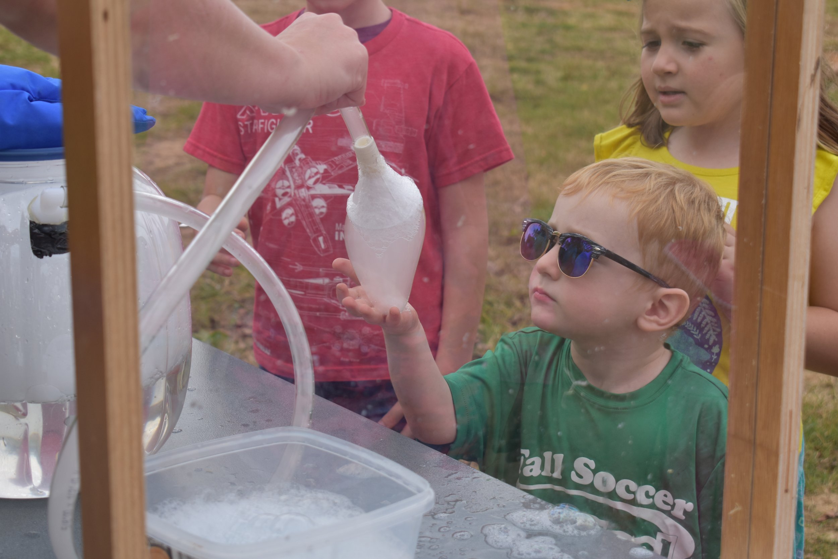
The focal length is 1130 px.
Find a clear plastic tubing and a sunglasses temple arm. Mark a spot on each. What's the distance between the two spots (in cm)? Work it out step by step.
Clear plastic tubing: pixel (220, 225), depth: about 104.9 cm
Sunglasses temple arm: pixel (634, 267), depth: about 134.8 cm
Gap in the image plane: about 44.3 cm
Depth gap = 134.8 - 104.9 = 29.9 cm
Distance = sqrt(gap in the image plane^2 + depth gap^2) = sqrt(44.3^2 + 29.9^2) = 53.4 cm
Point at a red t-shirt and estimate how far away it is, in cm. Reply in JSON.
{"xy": [322, 175], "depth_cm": 137.4}
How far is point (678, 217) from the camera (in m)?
1.348
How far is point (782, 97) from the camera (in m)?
1.175
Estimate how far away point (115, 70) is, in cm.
91.3
